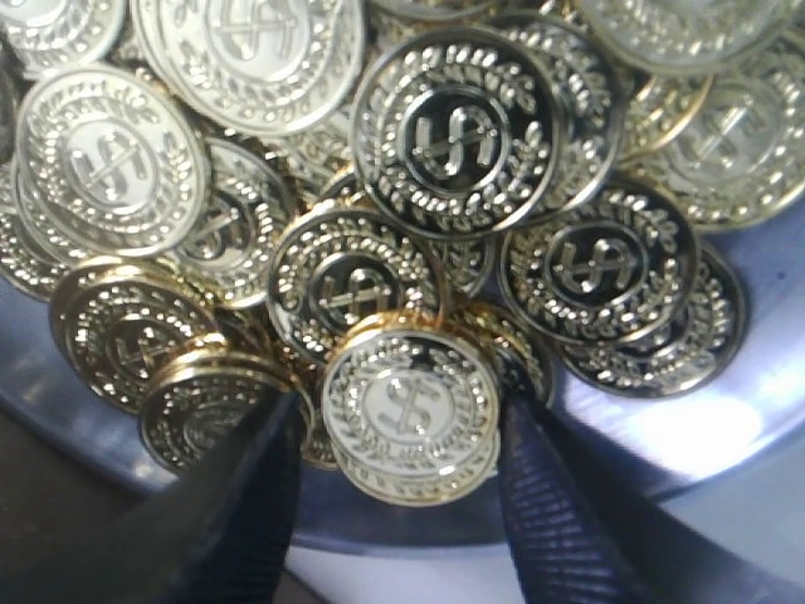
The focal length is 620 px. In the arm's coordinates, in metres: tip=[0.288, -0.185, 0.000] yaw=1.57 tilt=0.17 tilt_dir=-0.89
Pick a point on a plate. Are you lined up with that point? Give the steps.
Plate: at (667, 446)
Going straight down, the gripper lands at: (409, 438)
Error right in the picture ≈ 0.050 m
Error up in the picture ≈ -0.002 m
Picture right, in the arm's axes = (cos(yaw), sin(yaw)) = (cos(1.57), sin(1.57)) = (0.001, 1.000)
Picture up, in the arm's axes = (-sin(yaw), cos(yaw)) = (-1.000, 0.001)
Move = error right × picture right + error up × picture up = 0.050 × (0.001, 1.000) + (-0.002) × (-1.000, 0.001) = (0.002, 0.050) m
Target = tip + move = (0.288, -0.185) + (0.002, 0.050) = (0.290, -0.135) m
Distance to move = √(0.002² + 0.050²) = 0.050 m
Lined up (within 0.02 m)? 0.050 ≥ 0.02, so no
